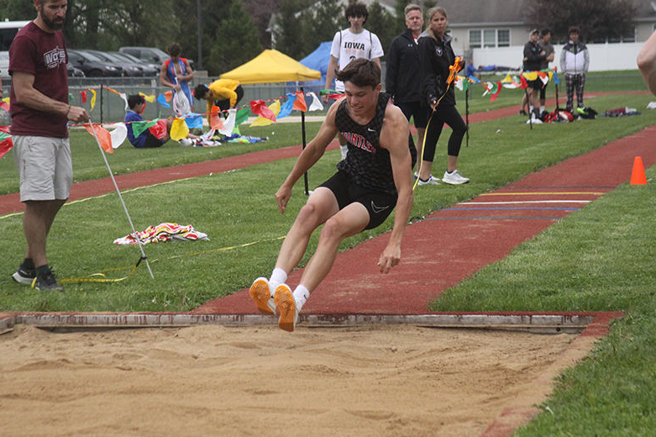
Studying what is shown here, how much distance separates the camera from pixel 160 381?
24.8 feet

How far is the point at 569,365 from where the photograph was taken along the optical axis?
726 cm

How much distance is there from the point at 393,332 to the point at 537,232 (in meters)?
5.66

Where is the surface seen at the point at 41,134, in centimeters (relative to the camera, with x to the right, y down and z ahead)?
(-216, -64, 1118)

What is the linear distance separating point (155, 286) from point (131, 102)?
803 inches

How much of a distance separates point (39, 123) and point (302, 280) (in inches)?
127

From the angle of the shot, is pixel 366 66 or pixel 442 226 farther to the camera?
pixel 442 226

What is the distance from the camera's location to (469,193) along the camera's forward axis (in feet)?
61.9

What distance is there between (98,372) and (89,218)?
9151 millimetres

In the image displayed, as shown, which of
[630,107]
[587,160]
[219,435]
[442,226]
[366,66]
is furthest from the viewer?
[630,107]

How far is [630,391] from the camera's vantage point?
21.5 ft

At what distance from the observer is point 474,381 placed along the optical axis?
23.9ft

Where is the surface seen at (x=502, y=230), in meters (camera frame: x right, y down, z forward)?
(1.73, 0.12, 14.62)

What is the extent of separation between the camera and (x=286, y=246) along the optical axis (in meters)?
9.20

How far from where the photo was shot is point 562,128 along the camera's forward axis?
34497mm

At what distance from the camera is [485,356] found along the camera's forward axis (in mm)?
8000

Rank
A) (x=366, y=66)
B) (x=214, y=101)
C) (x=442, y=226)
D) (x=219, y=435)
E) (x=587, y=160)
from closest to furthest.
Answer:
1. (x=219, y=435)
2. (x=366, y=66)
3. (x=442, y=226)
4. (x=587, y=160)
5. (x=214, y=101)

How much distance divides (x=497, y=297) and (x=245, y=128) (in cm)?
3392

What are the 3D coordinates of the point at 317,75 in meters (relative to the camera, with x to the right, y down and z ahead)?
(-0.42, -5.91, 61.07)

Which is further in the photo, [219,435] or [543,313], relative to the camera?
[543,313]

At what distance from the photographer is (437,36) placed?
62.4ft

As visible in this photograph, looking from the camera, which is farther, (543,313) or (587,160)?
(587,160)

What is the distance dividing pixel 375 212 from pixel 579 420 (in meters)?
3.69
